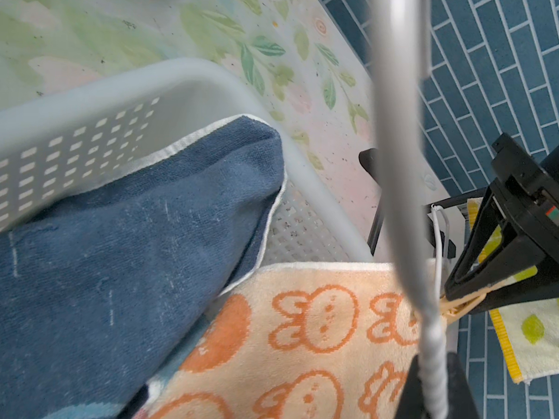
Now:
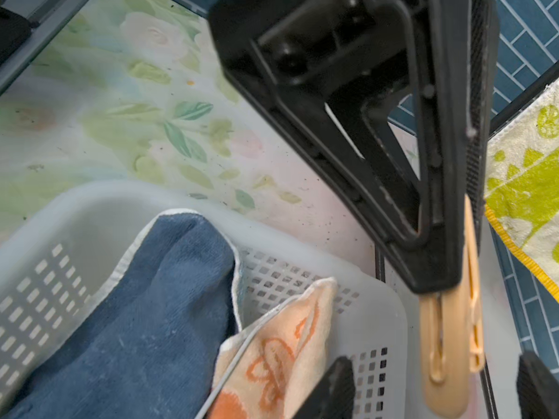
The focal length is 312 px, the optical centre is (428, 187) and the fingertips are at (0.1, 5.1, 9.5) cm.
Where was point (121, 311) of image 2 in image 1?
[162, 183]
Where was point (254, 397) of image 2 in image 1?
[265, 324]
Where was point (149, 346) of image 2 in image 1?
[192, 221]
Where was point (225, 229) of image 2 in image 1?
[285, 155]
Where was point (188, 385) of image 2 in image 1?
[207, 275]
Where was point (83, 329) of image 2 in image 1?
[120, 183]
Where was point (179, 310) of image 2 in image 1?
[230, 204]
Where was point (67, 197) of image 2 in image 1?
[182, 63]
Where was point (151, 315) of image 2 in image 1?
[202, 196]
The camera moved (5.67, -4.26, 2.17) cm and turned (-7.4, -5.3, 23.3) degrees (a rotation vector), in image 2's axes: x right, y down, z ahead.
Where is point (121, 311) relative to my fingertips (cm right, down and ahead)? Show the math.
In image 1: (162, 183)
Lens distortion: small
With the camera's turn undone = (162, 183) rotated by (7.4, 5.3, -23.3) degrees = (221, 237)
Shift in x = 221 - 121 = 100 px
Pixels from centre = 221 - 428 = -207 px
Depth = (focal length × move right - pixels from centre × move ahead) / shift = (312 × 5.67 - (-207) × 2.17) / 100 = (1769.04 - (-449.19)) / 100 = 2218.23 / 100 = 22.2 cm
Right of the camera ≈ -21.9 cm
Down from the camera ≈ 8.2 cm
From the fingertips = (right, down, depth) - fingertips = (-21.9, 8.2, 22.2) - (0.1, 5.1, 9.5) = (-22.0, 3.1, 12.7) cm
Between the fingers? no
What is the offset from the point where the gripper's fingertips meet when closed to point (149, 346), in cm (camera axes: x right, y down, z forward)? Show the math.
In image 1: (192, 221)
Lens distortion: small
With the camera's turn undone = (192, 221) rotated by (7.4, 5.3, -23.3) degrees = (260, 259)
Shift in x = 260 - 149 = 111 px
Pixels from centre = 260 - 428 = -168 px
Depth = (focal length × move right - pixels from centre × move ahead) / shift = (312 × 5.67 - (-168) × 2.17) / 111 = (1769.04 - (-364.56)) / 111 = 2133.6 / 111 = 19.2 cm
Right of the camera ≈ -17.3 cm
Down from the camera ≈ 9.1 cm
From the fingertips = (right, down, depth) - fingertips = (-17.3, 9.1, 19.2) - (0.1, 5.1, 9.5) = (-17.4, 4.0, 9.7) cm
Between the fingers? no
